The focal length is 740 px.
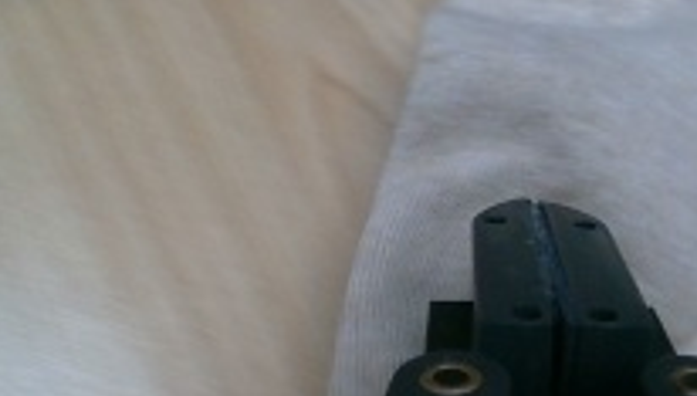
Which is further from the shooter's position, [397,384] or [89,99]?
[89,99]

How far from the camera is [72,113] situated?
0.438 feet

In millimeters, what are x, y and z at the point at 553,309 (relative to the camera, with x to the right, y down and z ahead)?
(22, 12, 75)

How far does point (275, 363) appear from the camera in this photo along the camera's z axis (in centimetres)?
11.1

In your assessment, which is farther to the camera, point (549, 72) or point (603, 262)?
point (549, 72)

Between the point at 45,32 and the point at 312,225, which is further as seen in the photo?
the point at 45,32

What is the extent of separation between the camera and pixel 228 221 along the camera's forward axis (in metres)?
0.122

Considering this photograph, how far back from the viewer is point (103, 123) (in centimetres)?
13.2

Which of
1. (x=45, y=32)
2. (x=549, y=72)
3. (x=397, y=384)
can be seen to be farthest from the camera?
(x=45, y=32)

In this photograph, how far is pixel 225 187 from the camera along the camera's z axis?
12.6 centimetres

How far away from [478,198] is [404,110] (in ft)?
0.102

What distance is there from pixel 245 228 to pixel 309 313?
1.9 centimetres

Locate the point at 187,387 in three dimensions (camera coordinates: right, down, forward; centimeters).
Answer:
(-2.3, 2.7, 10.9)

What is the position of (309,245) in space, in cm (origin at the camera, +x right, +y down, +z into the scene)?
(-0.6, 0.8, 12.0)

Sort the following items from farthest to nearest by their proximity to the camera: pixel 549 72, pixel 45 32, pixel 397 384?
pixel 45 32
pixel 549 72
pixel 397 384

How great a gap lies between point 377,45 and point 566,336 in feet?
0.271

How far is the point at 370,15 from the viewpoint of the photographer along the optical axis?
0.473 feet

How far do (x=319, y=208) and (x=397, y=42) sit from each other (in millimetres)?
38

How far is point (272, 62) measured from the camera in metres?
0.138

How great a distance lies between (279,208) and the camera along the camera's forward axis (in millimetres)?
124

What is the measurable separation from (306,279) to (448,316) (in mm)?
38

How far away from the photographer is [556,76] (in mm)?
115

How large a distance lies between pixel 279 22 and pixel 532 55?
0.049 m
